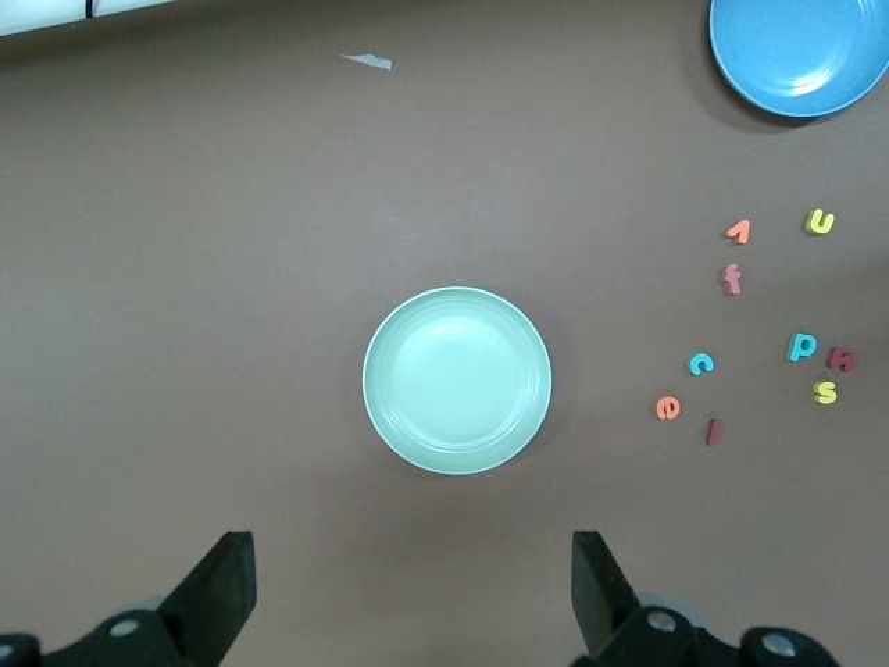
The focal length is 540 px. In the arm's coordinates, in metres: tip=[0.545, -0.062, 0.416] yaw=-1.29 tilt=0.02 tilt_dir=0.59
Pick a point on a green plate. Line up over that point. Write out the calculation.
Green plate: at (459, 374)
Spot straight below the gripper: (442, 370)
Offset right in the picture ≈ 0.017 m
Offset up in the picture ≈ -0.005 m
Picture right, in the arm's axes = (cos(yaw), sin(yaw)) = (cos(-1.29), sin(-1.29)) = (0.277, -0.961)
Picture up, in the arm's axes = (-sin(yaw), cos(yaw)) = (0.961, 0.277)
Move = offset right * picture right + offset up * picture up = 0.017 * (0.277, -0.961) + (-0.005) * (0.961, 0.277) = (0.000, -0.018) m
New position = tip + move = (0.545, -0.062) + (0.000, -0.018) = (0.545, -0.080) m
Length of the move = sqrt(0.000^2 + (-0.018)^2) = 0.018 m
Lined up before the move (within 0.02 m)? 0.018 < 0.02, so yes
